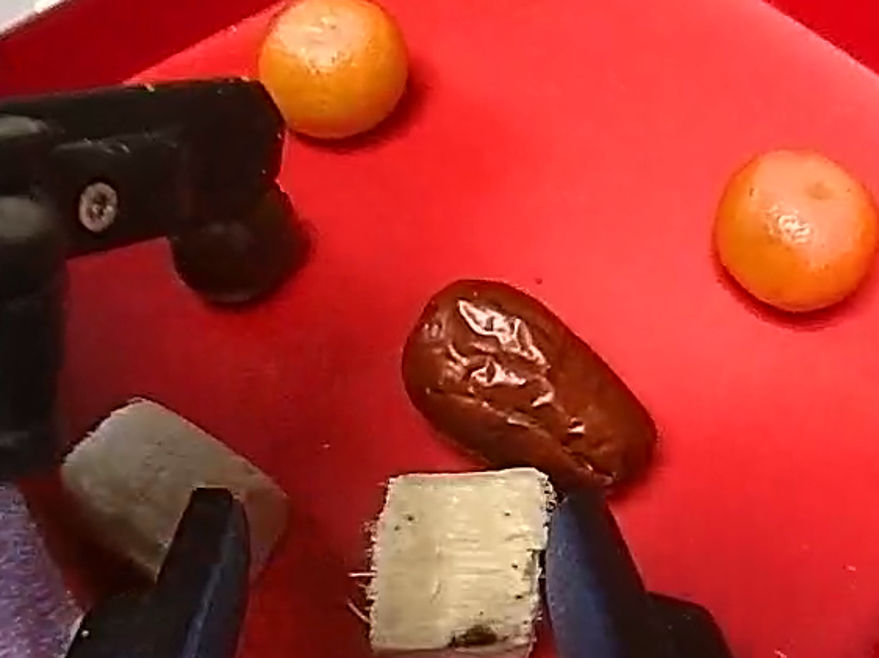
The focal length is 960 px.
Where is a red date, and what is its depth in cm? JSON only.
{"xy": [527, 388], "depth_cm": 16.1}
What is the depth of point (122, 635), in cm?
8.9
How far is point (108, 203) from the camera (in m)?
0.096
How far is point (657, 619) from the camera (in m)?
0.093
